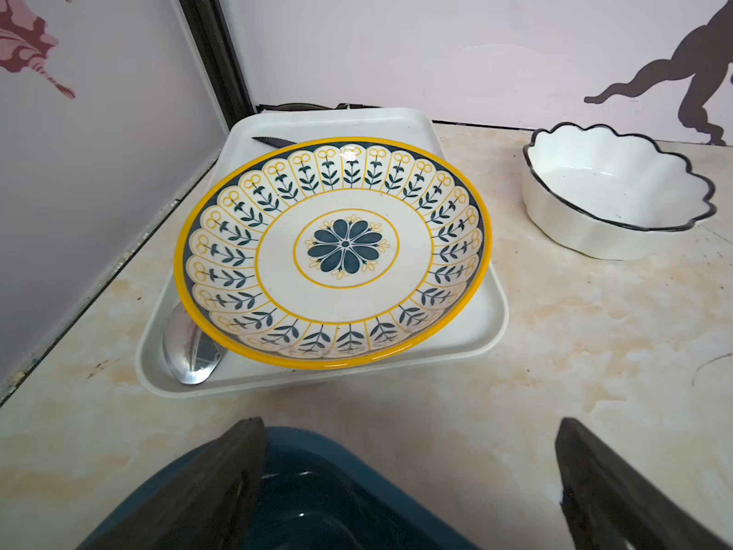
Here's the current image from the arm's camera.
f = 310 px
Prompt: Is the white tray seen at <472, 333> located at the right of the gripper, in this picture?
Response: yes

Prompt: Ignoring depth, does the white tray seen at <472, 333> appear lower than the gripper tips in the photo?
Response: No.

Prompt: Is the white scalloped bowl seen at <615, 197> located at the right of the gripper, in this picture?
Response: yes

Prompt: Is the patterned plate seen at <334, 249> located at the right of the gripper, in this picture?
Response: no

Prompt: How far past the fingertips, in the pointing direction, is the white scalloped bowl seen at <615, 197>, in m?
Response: Roughly 0.215 m.

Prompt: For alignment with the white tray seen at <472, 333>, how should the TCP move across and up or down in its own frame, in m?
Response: You'd move 0.043 m right and 0.030 m down.

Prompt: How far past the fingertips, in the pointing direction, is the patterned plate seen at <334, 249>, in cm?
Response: Close to 14.4 cm.

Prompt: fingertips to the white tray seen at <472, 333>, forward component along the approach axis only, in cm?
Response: 8.8 cm.

